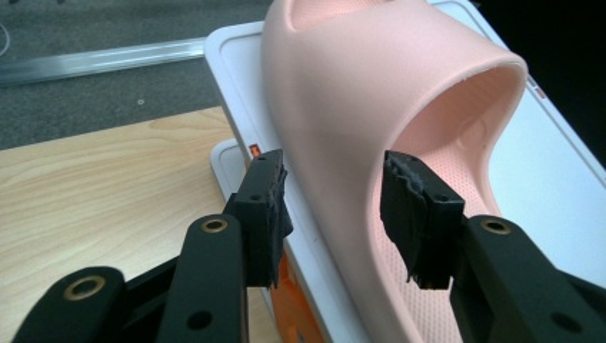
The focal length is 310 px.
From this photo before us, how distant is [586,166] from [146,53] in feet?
4.094

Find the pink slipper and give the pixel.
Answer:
[399, 129]

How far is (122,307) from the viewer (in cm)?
5.8

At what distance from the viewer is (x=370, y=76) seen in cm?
14.4

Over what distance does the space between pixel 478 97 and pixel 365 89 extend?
0.089m

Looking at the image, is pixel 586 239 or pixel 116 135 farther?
pixel 116 135

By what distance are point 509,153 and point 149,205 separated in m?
0.315

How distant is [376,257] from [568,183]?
0.588 ft

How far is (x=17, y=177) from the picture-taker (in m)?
0.290

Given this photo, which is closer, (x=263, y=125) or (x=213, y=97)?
(x=263, y=125)

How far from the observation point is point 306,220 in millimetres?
162

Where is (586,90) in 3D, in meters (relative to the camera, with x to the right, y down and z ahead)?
(0.553, -0.158, 0.601)

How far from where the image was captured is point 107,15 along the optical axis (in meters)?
1.136

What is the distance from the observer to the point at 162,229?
302 mm

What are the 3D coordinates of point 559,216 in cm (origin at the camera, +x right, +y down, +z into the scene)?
(17.1, 3.0, 20.5)

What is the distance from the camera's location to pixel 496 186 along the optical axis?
0.202m

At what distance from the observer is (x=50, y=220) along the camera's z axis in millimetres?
282

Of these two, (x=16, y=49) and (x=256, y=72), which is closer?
(x=256, y=72)
